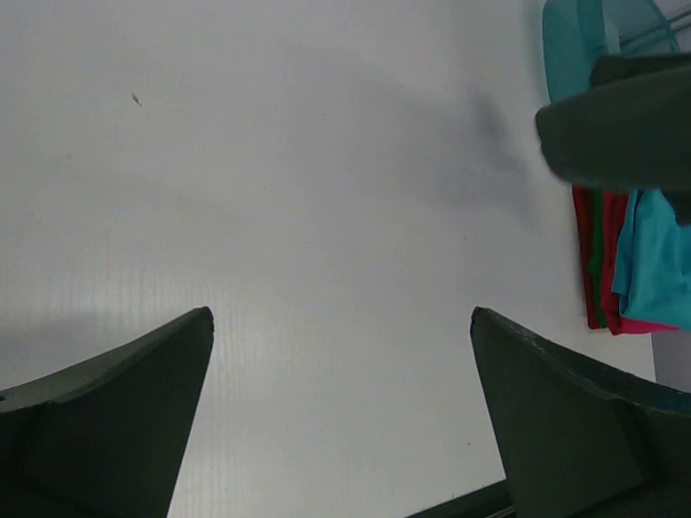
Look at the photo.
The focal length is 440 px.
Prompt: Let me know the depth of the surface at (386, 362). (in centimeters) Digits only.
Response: 33.2

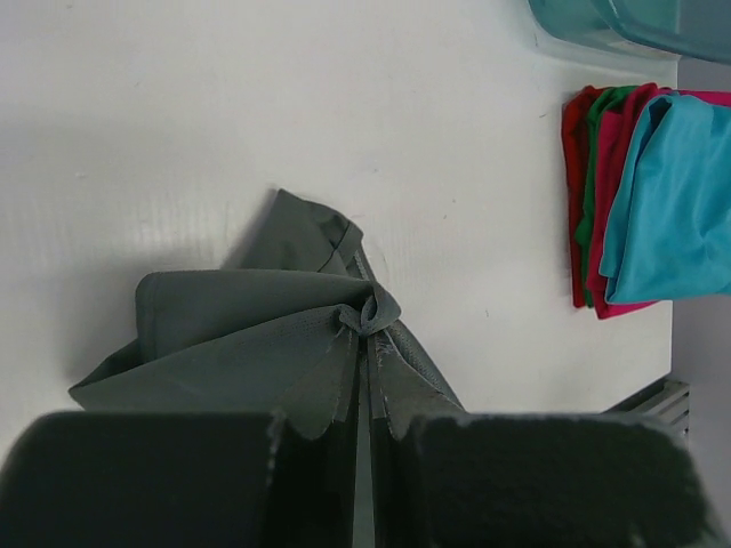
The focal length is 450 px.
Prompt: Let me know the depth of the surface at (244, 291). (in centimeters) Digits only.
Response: 24.3

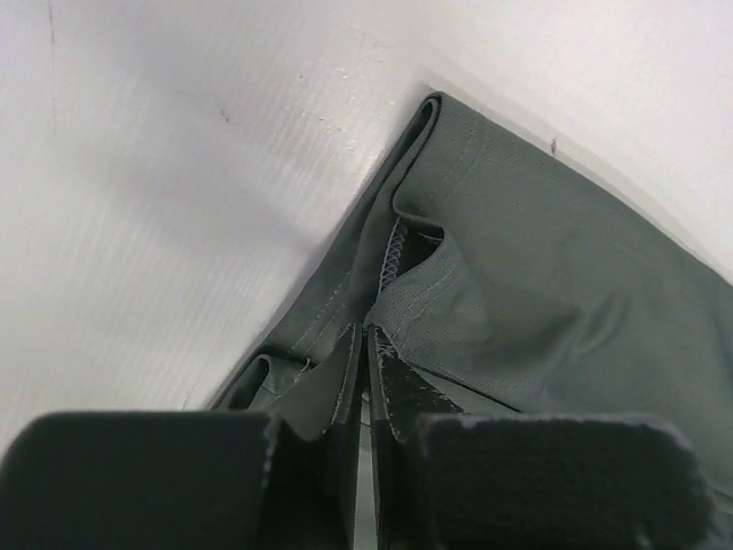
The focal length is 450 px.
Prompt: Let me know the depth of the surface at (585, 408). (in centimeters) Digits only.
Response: 23.1

